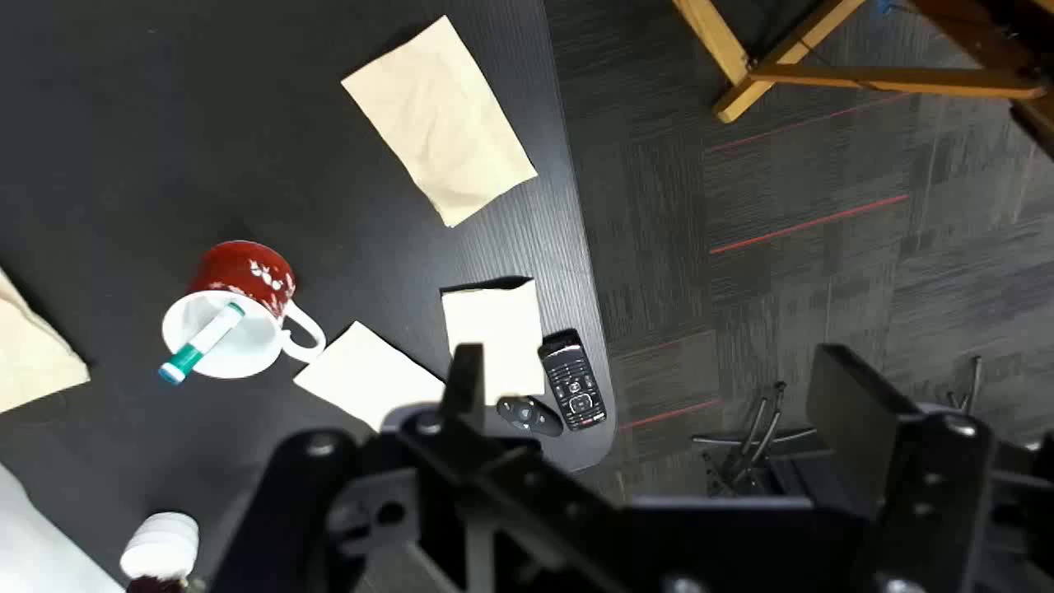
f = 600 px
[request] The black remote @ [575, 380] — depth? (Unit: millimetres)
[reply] about 741 millimetres
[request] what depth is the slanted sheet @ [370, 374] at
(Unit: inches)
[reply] about 27.5 inches
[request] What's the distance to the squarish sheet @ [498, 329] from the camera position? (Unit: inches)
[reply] about 27.5 inches
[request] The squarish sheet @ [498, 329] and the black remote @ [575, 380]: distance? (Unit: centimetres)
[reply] about 12.0 centimetres
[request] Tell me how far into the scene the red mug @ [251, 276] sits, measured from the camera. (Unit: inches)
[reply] about 21.6 inches
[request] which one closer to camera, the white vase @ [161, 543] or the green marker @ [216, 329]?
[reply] the green marker
